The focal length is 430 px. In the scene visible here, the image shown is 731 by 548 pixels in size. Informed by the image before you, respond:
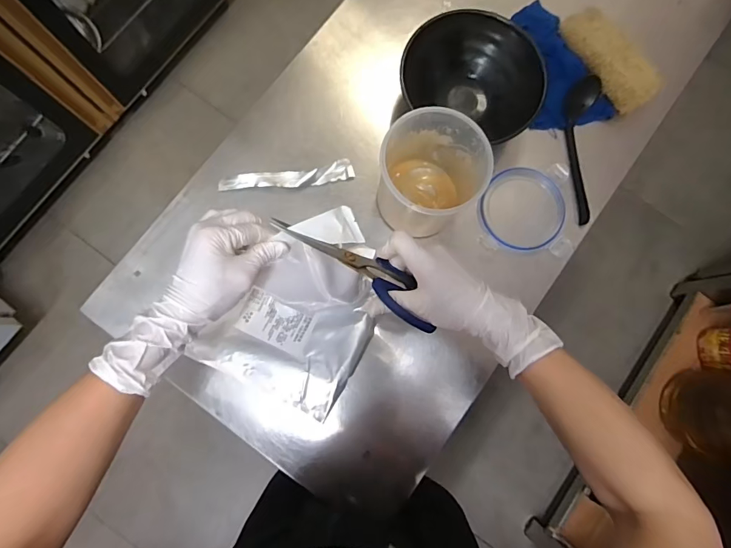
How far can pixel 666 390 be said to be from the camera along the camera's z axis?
4.249 ft

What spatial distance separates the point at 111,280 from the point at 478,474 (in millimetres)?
1244

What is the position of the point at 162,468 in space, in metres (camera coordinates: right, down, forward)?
(-0.653, 0.627, 1.399)

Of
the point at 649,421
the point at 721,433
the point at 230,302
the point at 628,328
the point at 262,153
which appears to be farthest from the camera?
the point at 628,328

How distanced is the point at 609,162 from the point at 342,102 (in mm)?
405

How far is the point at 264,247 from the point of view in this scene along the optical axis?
1.321 feet

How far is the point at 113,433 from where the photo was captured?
0.341 metres

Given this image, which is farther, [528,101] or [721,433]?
[721,433]

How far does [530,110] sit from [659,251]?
121.8 cm

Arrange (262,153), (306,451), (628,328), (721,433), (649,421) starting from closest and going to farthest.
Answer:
(306,451), (262,153), (721,433), (649,421), (628,328)

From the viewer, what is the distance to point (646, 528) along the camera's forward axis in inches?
12.55

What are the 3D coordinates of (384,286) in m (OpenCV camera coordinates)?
(0.018, 0.012, 0.421)

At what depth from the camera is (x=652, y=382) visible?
1337 mm

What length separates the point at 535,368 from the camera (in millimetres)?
385

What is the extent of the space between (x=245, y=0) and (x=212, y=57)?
0.890 ft

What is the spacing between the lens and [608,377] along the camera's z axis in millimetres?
1507

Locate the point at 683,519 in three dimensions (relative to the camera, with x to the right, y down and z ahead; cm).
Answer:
(23.6, 18.2, 32.2)

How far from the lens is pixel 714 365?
4.189ft

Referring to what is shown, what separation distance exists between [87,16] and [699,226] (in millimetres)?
2100

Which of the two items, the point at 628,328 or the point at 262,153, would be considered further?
the point at 628,328

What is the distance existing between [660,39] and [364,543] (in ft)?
2.846

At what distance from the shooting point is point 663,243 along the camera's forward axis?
58.69 inches

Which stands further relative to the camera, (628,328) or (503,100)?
(628,328)
